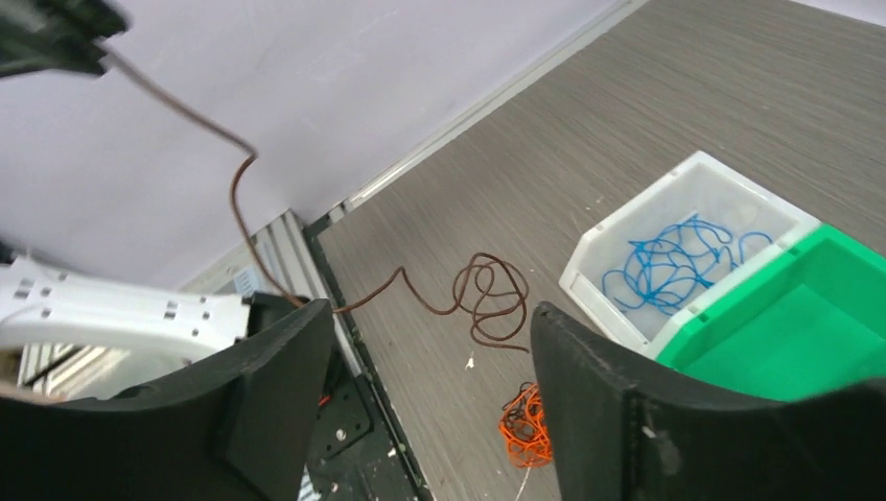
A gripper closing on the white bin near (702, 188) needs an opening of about 0.119 m.
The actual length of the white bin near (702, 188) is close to 0.185 m.
